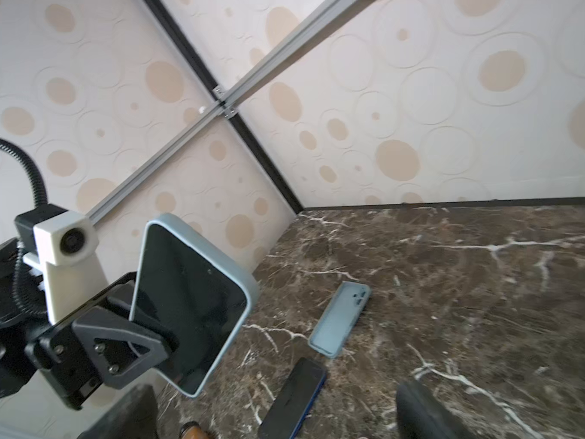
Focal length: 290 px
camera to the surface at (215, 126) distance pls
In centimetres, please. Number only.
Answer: 90.6
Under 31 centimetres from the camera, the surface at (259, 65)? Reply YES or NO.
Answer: NO
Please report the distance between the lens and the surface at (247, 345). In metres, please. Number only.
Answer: 0.669
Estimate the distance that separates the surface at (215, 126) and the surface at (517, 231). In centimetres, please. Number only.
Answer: 79.4
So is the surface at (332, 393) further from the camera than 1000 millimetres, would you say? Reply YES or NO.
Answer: NO
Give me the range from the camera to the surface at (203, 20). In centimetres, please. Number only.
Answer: 74.6
